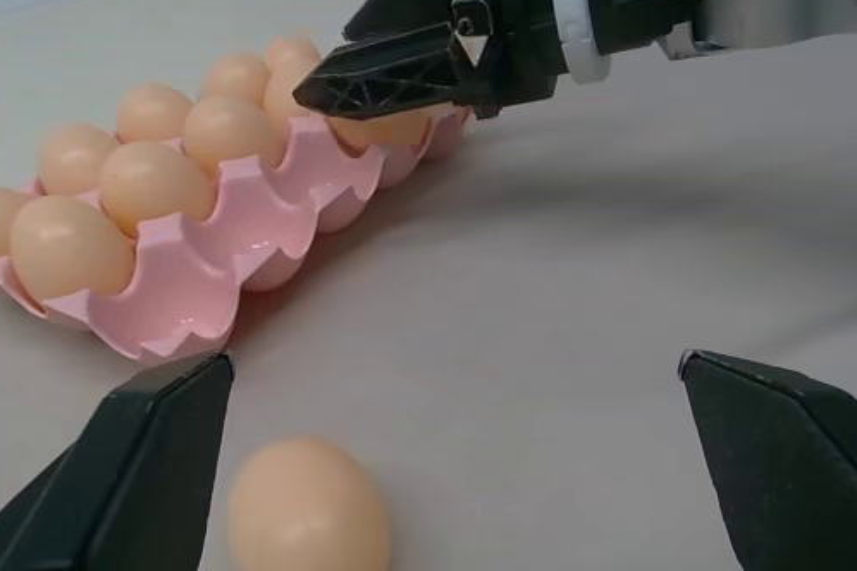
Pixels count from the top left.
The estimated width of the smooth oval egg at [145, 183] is 3.8 cm.
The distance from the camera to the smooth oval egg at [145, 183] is 25.5 cm.
